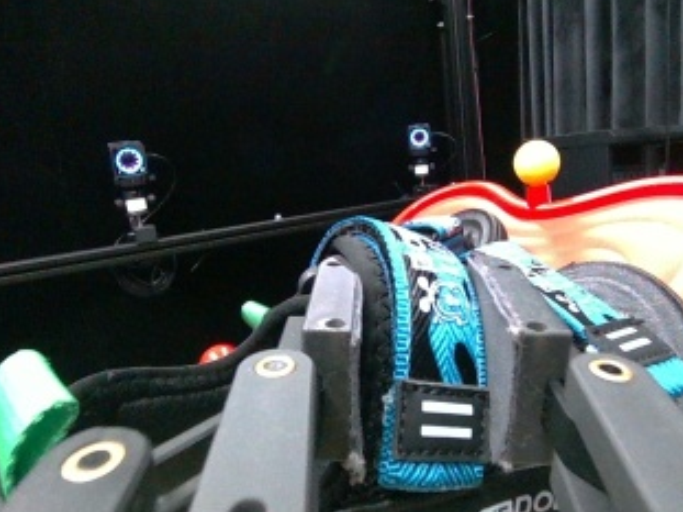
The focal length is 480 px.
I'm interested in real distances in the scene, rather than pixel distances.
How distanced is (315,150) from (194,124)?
0.334m

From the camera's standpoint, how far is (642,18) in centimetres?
183.1

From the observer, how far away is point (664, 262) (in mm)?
255

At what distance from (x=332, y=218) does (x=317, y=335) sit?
127.5 cm

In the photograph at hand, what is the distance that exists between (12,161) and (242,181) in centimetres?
50.1

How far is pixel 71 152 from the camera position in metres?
1.109

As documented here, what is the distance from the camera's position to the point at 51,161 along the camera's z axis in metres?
1.095

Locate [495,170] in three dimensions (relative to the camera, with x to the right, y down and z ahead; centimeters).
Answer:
(57.5, -32.0, 175.2)

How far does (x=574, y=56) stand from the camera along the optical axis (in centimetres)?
203.6

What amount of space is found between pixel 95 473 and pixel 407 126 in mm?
1542

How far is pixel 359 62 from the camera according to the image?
140.9cm

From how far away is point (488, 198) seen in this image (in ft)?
1.336

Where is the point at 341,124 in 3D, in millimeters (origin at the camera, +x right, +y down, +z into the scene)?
(2, -387, 1404)

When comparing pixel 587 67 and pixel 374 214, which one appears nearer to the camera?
pixel 374 214

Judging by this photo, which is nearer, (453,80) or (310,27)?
(310,27)

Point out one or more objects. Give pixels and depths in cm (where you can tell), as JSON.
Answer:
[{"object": "blue patterned strap", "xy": [431, 321]}, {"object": "orange ball", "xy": [536, 163], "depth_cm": 33.7}]

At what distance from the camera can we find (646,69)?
1.827 metres

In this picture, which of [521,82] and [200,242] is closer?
[200,242]
